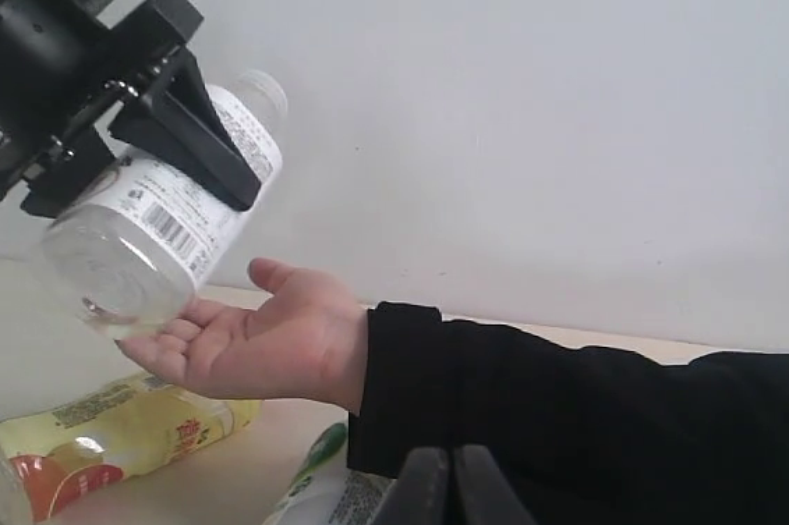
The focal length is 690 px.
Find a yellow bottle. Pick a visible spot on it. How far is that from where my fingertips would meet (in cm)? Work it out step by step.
Where the fingertips would meet: pixel (450, 499), depth ≈ 12.0 cm
Yellow bottle: pixel (141, 424), depth ≈ 43.8 cm
Forward = object depth - fingertip depth = 43.8 - 12.0 = 31.8 cm
Right of the fingertips ≈ -19.1 cm
Down from the fingertips ≈ 4.1 cm
Distance = √(forward² + right² + down²) = √(31.8² + (-19.1)² + 4.1²) = 37.3 cm
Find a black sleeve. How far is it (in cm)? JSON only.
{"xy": [726, 469], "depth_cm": 30.3}
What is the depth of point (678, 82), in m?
0.606
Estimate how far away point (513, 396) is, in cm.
32.2
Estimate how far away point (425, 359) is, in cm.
33.1
